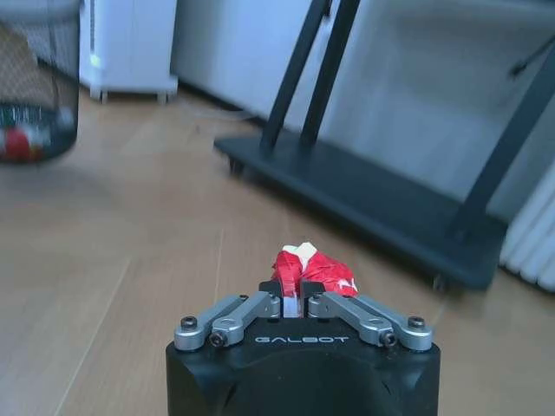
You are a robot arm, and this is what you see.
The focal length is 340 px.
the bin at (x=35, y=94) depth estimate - 54 cm
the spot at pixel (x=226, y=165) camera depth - 97 cm
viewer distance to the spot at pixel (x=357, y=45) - 106 cm
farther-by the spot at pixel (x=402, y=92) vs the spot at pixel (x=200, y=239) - 38 cm
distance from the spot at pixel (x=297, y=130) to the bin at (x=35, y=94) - 87 cm
